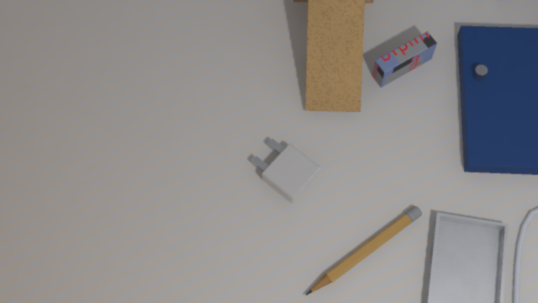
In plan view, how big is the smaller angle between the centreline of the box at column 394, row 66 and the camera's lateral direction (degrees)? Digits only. 31
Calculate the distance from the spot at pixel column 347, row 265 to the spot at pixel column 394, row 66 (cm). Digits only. 18.6
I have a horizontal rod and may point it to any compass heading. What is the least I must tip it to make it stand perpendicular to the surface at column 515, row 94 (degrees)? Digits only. 90
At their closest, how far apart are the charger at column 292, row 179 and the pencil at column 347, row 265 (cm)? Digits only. 6.6
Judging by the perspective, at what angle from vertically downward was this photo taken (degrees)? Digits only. 23
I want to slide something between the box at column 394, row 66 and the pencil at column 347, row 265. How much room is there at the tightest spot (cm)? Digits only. 12.0
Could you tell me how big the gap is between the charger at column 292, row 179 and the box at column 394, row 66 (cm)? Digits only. 10.2
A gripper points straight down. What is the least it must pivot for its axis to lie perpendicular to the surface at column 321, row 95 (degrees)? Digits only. 33
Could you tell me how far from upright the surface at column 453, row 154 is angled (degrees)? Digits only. 90
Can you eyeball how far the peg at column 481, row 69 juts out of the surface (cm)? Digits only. 1.1
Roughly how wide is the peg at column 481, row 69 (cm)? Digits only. 1.1
